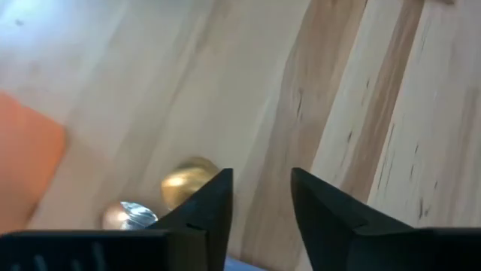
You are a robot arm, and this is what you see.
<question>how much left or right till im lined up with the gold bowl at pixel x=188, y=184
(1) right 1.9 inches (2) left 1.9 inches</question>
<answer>(2) left 1.9 inches</answer>
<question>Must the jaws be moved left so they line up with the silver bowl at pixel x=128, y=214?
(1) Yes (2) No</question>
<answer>(1) Yes</answer>
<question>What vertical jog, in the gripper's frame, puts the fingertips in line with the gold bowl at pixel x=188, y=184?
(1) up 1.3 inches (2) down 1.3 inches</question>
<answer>(2) down 1.3 inches</answer>
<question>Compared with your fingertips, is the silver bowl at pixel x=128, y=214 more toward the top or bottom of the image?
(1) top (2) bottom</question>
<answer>(2) bottom</answer>
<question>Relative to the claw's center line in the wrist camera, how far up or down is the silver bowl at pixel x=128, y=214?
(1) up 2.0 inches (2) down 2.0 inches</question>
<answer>(2) down 2.0 inches</answer>
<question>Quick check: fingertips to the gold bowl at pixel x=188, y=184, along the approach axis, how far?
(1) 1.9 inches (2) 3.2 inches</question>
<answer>(1) 1.9 inches</answer>
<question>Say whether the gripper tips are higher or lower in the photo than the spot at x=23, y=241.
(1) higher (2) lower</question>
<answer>(1) higher</answer>
